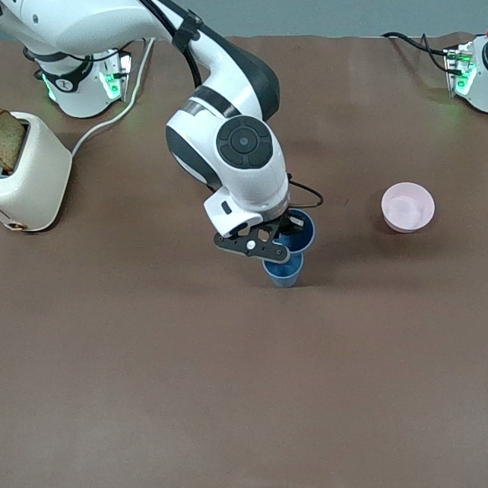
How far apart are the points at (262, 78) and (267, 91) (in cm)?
1.8
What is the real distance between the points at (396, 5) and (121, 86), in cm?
174.9
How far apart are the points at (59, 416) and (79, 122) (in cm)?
73.0
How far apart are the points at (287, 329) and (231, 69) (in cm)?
59.2
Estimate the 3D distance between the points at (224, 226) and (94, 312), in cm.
52.7
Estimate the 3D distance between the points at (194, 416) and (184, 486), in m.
0.13
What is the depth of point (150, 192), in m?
1.22
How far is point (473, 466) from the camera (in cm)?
98.5
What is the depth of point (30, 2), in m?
0.60
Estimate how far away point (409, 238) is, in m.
1.16
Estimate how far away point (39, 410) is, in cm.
104.2
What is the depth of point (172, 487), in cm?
98.6
